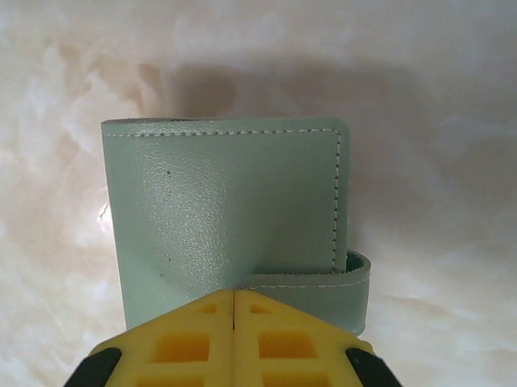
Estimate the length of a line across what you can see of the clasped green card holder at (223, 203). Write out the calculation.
Actual size ≈ 6.8 cm
Opposite edges: (114, 227), (347, 225)
Size in the image = √((347 − 114)² + (227 − 225)²) = 233 px
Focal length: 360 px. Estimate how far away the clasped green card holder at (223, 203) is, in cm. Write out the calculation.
Distance = focal length × actual size / size in the image = 360 × 6.8 / 233 = 10.5 cm
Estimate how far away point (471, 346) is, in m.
0.125
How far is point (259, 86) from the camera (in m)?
0.128
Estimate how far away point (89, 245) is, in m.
0.157
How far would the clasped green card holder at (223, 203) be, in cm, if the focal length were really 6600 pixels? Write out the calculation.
Distance = focal length × actual size / size in the image = 6600 × 6.8 / 233 = 192.6 cm
